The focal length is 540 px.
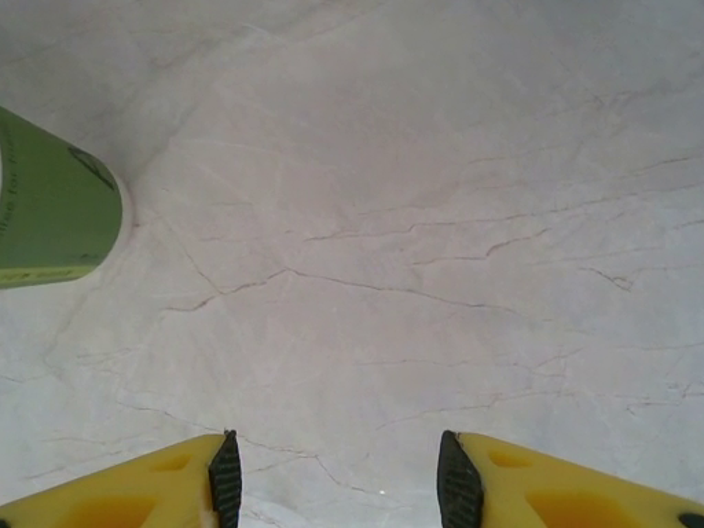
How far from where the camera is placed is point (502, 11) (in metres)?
0.240

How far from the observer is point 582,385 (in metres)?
0.227

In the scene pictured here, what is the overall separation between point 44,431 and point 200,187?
0.151 m

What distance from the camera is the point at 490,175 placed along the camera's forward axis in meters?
0.238

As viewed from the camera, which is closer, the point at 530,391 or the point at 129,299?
the point at 530,391

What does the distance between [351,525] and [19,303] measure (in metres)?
0.205

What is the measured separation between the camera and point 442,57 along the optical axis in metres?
0.244

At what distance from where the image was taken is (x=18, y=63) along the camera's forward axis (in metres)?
0.288

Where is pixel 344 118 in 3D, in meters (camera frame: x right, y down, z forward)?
(-0.004, -0.068, 0.251)

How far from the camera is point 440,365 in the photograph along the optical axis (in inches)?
9.36

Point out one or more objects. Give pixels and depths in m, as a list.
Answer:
- cup (26, 208): 0.189 m

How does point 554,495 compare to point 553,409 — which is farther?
point 553,409

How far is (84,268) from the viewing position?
0.814 feet

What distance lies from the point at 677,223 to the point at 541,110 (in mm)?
72

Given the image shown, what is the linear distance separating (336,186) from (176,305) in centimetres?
9.8

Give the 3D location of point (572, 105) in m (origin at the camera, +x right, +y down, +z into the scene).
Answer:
(0.094, -0.068, 0.233)

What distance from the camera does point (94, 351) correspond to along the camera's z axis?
270 millimetres

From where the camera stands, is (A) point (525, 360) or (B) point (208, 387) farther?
(B) point (208, 387)
